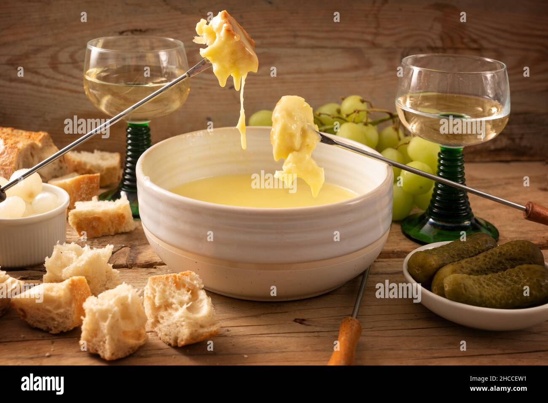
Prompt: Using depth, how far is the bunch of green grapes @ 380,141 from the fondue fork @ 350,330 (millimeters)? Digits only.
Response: 312

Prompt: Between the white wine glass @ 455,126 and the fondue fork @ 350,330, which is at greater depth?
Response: white wine glass

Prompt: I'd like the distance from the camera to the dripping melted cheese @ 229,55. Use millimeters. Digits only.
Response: 654

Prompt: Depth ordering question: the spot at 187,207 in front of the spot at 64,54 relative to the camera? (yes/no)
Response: yes

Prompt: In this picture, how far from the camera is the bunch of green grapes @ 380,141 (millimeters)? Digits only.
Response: 868

